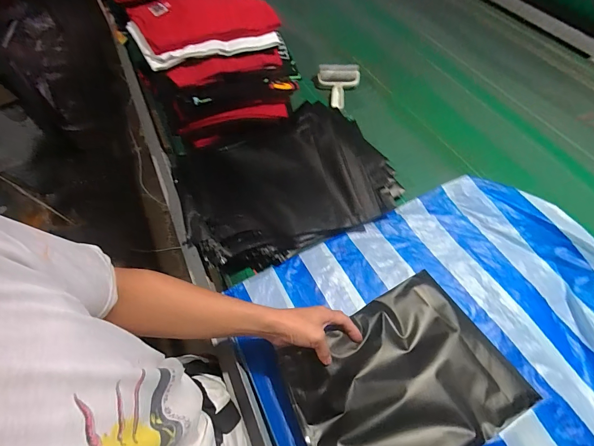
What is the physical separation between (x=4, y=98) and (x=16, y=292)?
6.179 feet

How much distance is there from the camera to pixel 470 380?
0.503 m

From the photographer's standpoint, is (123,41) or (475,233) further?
(123,41)

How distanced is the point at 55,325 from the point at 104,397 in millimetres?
66

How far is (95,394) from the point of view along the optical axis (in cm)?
24.0

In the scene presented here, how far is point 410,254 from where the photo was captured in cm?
65.4

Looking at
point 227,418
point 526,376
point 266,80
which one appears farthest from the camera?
point 266,80

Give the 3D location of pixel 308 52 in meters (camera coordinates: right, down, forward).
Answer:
(0.041, -0.620, 1.183)

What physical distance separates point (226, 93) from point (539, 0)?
142.1cm

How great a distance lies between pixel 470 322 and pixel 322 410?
29.5 cm

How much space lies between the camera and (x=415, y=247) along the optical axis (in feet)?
2.165

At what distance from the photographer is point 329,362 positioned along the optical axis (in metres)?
0.499

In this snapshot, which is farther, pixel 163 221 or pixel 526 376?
pixel 163 221

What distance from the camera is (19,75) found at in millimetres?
1607

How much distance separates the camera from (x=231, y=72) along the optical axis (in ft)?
2.279

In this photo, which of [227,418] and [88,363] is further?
[227,418]

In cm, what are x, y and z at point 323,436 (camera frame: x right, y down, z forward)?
(3.8, 31.3, 47.8)

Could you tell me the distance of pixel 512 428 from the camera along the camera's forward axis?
0.482m

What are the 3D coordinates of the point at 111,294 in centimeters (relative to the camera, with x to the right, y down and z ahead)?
(-21.4, 8.2, 37.6)

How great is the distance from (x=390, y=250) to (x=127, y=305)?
0.476 m

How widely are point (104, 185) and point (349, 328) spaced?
1873mm

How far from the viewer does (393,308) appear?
580 mm

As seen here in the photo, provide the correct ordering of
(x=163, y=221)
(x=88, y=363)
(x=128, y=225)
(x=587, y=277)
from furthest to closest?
(x=128, y=225)
(x=163, y=221)
(x=587, y=277)
(x=88, y=363)
